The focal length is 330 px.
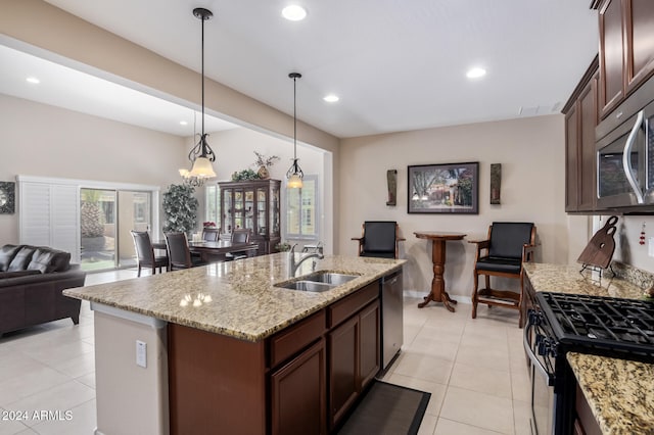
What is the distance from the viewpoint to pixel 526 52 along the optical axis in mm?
2652

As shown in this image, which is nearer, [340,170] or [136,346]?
[136,346]

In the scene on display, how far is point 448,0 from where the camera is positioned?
6.58ft

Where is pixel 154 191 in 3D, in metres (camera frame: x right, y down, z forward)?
(-3.95, -0.60, 7.66)

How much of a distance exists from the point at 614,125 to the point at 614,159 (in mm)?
156

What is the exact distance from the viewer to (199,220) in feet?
26.3

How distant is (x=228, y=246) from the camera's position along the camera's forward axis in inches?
197

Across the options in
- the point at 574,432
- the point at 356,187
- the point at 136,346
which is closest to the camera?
the point at 574,432

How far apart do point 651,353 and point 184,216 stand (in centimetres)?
773

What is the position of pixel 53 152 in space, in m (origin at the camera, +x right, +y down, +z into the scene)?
(-4.90, -1.16, 5.99)

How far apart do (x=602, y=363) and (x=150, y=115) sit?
23.8 ft

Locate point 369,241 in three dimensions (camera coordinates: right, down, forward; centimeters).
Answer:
(65, 37, 512)

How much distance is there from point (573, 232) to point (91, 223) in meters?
8.20

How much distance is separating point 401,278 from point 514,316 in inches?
87.1

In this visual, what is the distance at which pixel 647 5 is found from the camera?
1.12 metres

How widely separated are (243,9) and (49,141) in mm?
5845

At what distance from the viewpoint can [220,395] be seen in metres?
1.43

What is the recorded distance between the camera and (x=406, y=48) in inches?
102

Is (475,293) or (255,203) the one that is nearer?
(475,293)

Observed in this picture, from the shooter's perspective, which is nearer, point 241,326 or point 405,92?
point 241,326

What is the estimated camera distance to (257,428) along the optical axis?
1.34 metres

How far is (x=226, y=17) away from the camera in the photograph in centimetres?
217

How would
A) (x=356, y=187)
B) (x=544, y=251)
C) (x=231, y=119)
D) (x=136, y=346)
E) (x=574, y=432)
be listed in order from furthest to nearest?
1. (x=356, y=187)
2. (x=544, y=251)
3. (x=231, y=119)
4. (x=136, y=346)
5. (x=574, y=432)
